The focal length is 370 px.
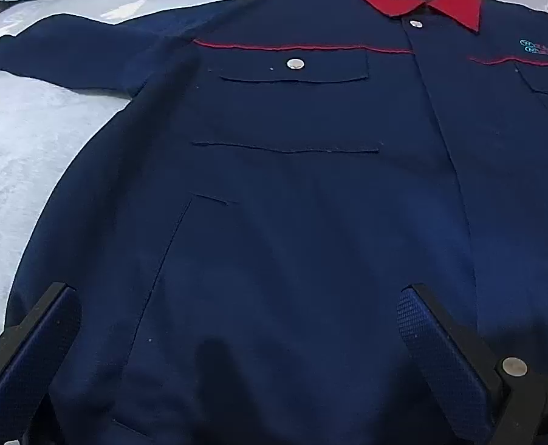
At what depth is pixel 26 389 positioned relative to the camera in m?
0.069

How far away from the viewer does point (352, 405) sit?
0.483 feet

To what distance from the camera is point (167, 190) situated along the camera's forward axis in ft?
0.747

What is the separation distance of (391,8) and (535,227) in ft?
0.957

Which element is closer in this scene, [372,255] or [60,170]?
[372,255]

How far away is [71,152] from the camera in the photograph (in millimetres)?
267

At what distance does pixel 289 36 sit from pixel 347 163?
0.168m

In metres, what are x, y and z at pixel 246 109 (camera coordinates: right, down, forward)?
(-0.019, -0.083, 0.266)

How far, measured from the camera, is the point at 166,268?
196 millimetres

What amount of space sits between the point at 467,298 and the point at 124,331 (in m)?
0.172

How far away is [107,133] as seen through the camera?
0.242 meters

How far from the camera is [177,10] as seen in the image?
43.0 centimetres

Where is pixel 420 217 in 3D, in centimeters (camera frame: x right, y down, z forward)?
(8.3, -0.1, 20.2)

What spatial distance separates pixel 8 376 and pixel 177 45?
1.034ft

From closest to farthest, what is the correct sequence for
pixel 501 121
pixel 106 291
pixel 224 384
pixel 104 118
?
pixel 224 384 < pixel 106 291 < pixel 501 121 < pixel 104 118

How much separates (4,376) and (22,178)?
25.2 centimetres

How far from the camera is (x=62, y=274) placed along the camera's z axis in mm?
182

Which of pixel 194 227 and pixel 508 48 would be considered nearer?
pixel 194 227

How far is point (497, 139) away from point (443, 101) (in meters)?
0.053

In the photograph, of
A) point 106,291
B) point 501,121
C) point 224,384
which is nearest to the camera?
point 224,384

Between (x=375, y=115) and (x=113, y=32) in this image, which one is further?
(x=113, y=32)

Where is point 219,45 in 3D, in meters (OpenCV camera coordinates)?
(-0.049, -0.163, 0.316)

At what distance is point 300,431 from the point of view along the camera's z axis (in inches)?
5.59
